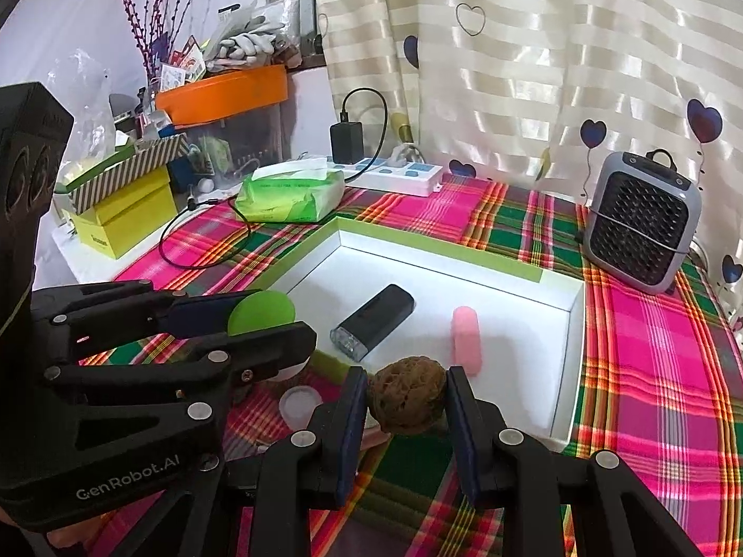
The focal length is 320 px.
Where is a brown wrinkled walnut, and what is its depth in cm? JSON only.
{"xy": [408, 392], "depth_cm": 10.4}
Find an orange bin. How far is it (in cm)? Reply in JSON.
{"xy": [224, 95], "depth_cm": 39.5}
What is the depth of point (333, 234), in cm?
31.9
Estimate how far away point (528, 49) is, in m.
0.334
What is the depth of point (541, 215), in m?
0.410
